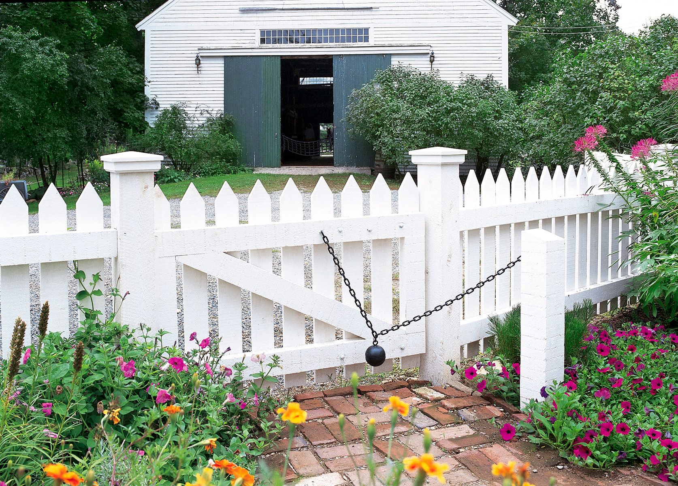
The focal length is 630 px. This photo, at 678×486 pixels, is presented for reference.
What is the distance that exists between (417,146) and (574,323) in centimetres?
1109

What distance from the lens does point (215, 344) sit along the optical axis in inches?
110

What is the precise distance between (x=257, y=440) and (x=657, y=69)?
20.2 feet

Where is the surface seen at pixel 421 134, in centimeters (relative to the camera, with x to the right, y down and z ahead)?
(186, -245, 1417)

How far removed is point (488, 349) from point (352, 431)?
4.87ft

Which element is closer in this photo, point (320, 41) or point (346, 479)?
point (346, 479)

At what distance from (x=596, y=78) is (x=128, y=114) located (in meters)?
13.5

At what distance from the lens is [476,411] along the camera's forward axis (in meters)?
3.07

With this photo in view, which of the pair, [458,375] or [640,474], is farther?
[458,375]

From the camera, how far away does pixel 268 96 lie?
17.2 metres

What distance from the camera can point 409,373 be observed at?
3799 mm

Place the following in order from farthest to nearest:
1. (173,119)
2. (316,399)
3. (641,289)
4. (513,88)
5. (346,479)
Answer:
(513,88)
(173,119)
(641,289)
(316,399)
(346,479)

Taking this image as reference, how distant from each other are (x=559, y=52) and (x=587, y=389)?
8478 millimetres

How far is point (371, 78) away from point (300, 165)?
398 centimetres

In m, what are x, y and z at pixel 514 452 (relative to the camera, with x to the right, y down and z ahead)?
(0.74, 0.88, 2.63)

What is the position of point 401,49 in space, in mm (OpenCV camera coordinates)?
(1695, -5215, 16875)

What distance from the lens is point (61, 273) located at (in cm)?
271

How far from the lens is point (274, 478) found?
3.30ft

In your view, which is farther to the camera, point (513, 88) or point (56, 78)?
point (513, 88)

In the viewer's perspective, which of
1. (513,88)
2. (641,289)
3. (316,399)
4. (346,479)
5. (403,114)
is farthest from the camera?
(513,88)

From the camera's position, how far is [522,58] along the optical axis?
27.3m

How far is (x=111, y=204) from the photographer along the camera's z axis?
2854mm

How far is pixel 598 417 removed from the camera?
8.82ft
